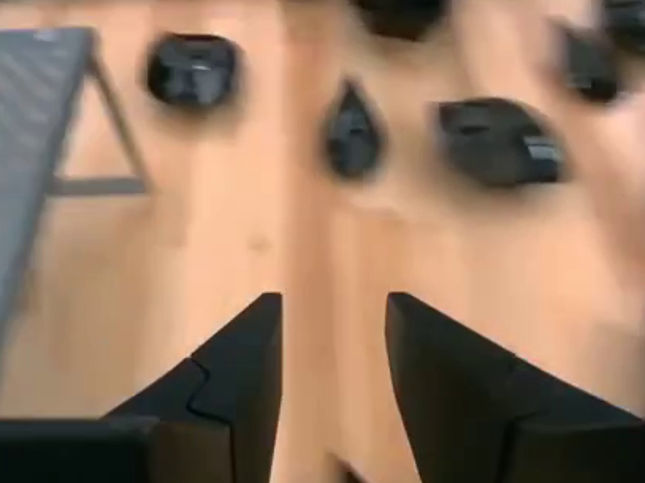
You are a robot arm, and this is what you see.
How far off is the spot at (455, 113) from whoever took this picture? 40.0 cm
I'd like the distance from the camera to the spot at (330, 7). 51.4 cm
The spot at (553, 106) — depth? 44.1 cm
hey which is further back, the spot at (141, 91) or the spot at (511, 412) the spot at (141, 91)
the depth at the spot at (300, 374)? 31.6 cm
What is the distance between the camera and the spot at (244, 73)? 46.0 cm
